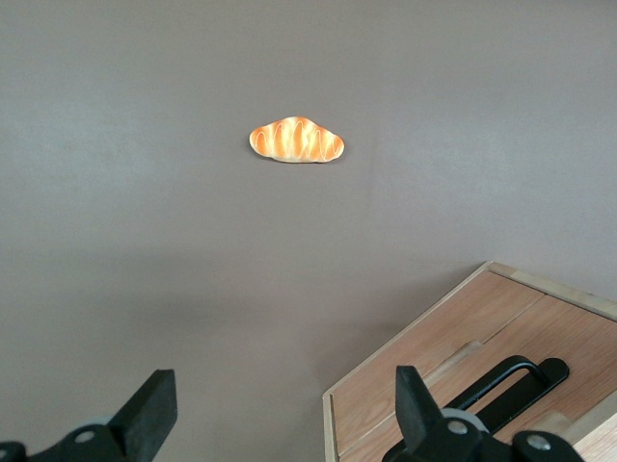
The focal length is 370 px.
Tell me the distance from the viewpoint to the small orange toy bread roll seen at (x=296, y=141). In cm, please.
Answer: About 52.6 centimeters from the camera.
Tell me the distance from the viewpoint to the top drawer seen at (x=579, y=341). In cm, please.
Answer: About 32.0 centimeters from the camera.
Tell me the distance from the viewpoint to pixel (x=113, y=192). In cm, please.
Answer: About 54.0 centimeters from the camera.
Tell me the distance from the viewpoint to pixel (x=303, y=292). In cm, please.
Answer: About 55.4 centimeters from the camera.
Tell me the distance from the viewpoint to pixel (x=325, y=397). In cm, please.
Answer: About 53.7 centimeters from the camera.
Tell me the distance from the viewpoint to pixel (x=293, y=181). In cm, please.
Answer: About 53.8 centimeters from the camera.
